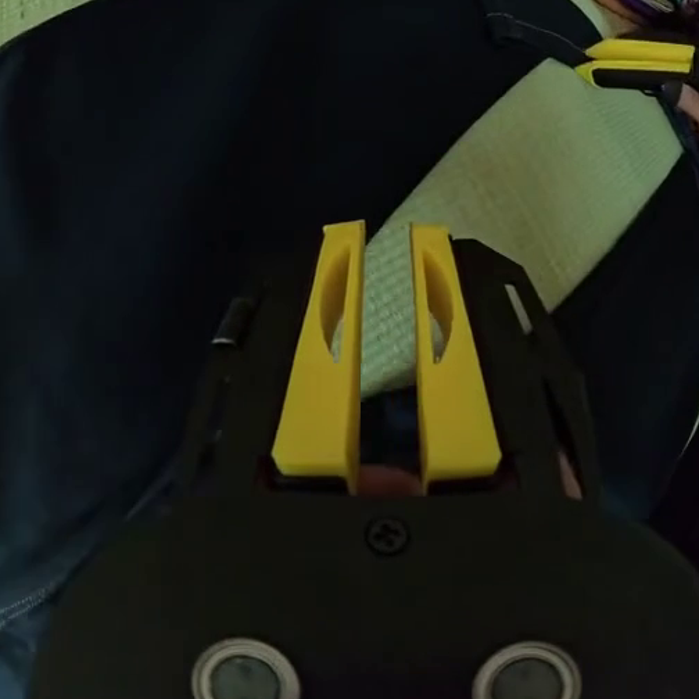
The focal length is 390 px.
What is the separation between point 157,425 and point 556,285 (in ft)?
0.944

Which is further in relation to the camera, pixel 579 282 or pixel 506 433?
pixel 579 282

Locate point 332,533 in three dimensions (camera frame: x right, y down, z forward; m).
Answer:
(-0.003, 0.028, 0.058)

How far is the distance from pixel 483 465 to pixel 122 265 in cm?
19.1

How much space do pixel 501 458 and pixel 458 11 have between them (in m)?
0.386

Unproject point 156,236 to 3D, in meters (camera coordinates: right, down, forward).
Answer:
(-0.103, -0.054, 0.187)

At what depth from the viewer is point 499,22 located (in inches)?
10.65

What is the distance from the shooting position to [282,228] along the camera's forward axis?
0.214 metres

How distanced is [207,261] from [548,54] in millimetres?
401

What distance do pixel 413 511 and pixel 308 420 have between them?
27mm

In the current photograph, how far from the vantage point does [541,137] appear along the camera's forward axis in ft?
0.950

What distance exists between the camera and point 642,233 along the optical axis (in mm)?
327

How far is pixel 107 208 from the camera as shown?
7.00 inches

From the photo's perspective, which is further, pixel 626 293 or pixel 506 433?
pixel 626 293

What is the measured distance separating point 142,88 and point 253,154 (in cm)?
8.2

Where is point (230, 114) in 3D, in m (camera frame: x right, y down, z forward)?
(-0.075, -0.134, 0.198)

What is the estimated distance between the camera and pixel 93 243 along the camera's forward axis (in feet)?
0.579

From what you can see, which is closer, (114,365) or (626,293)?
(114,365)

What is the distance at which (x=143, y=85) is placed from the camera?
178 mm

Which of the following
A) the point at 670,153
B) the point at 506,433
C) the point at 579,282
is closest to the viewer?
the point at 506,433

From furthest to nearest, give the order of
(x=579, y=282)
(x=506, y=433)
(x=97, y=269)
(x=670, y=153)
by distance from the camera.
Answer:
(x=670, y=153) → (x=579, y=282) → (x=97, y=269) → (x=506, y=433)

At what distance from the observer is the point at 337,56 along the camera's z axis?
0.728 feet

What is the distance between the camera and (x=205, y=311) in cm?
19.8
